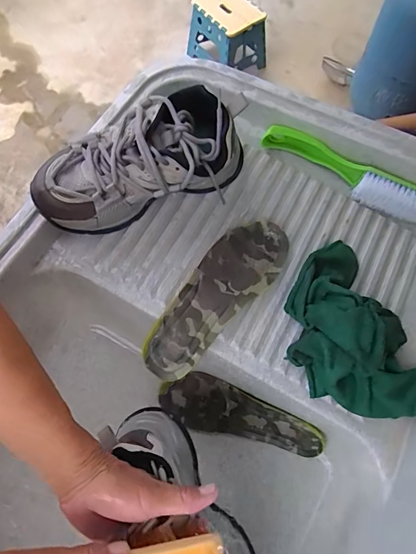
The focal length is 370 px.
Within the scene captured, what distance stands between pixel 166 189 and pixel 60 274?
0.162 meters

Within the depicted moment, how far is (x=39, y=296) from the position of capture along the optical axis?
443 millimetres

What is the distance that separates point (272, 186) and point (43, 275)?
306mm

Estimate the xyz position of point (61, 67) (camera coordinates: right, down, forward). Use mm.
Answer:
(-651, -925, 1618)

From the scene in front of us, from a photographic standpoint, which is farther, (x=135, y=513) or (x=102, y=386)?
(x=102, y=386)

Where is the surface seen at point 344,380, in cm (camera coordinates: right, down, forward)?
(13.9, 10.5, 37.7)

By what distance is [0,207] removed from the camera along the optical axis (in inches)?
52.69

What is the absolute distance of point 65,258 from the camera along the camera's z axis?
0.421m

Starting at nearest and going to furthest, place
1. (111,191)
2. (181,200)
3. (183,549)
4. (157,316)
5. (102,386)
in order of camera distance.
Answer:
(183,549) < (111,191) < (157,316) < (181,200) < (102,386)

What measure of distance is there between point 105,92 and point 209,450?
1.576 meters

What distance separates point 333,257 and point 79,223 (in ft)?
0.974

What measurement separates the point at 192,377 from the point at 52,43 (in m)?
1.815

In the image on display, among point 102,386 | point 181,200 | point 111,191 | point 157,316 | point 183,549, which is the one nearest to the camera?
point 183,549

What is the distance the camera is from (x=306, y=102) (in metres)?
0.476

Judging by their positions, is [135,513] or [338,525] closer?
[135,513]

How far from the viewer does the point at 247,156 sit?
0.486 meters

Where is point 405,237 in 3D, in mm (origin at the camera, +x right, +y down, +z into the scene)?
(259, -51, 486)

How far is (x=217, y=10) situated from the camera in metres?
1.430

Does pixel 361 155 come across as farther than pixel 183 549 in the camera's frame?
Yes

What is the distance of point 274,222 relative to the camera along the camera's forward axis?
456 millimetres

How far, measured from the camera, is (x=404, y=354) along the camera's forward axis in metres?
0.440

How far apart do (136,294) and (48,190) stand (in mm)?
141

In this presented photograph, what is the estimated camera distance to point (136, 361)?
0.527 meters
